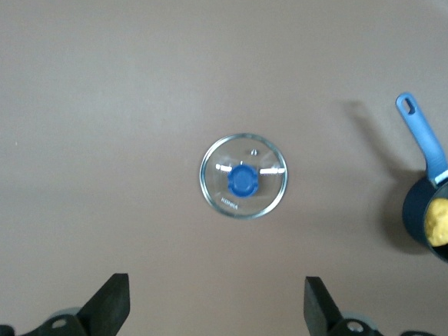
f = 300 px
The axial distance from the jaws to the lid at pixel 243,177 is 0.379m.
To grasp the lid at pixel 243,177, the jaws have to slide right.
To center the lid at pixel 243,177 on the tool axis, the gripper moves 0.023m right and 0.036m up.
